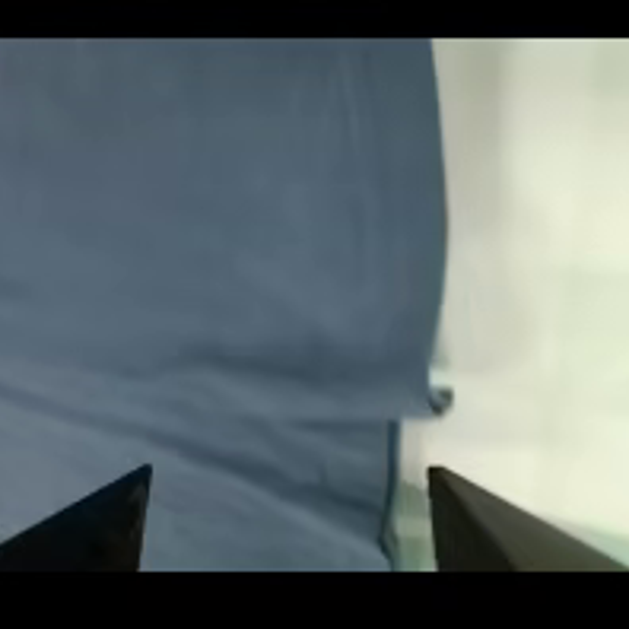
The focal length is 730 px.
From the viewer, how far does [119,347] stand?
0.283m

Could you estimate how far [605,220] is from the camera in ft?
0.600

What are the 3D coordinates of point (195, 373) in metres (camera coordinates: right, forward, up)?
(-0.045, 0.272, -0.022)

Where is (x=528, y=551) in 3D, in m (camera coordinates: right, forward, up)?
(0.041, 0.141, -0.046)

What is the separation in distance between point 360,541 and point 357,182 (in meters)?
0.148

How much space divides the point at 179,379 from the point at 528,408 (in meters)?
0.130

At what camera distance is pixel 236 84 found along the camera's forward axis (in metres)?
0.206

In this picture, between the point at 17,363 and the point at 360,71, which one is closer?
the point at 360,71

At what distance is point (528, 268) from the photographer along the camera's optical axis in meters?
0.198

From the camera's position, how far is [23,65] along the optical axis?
0.764 feet

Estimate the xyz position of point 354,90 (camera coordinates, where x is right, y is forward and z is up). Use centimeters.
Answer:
(1.0, 19.2, 5.8)

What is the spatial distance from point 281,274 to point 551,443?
9.7cm

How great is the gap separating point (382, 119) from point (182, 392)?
138 millimetres

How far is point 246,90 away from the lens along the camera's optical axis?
20.5 cm

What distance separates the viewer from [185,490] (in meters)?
0.312

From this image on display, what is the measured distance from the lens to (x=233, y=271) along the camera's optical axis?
0.239 m

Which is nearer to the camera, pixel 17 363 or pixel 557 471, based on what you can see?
pixel 557 471

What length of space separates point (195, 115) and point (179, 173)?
2.0cm

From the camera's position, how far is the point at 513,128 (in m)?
0.181

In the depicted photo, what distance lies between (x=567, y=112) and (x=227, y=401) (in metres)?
0.156
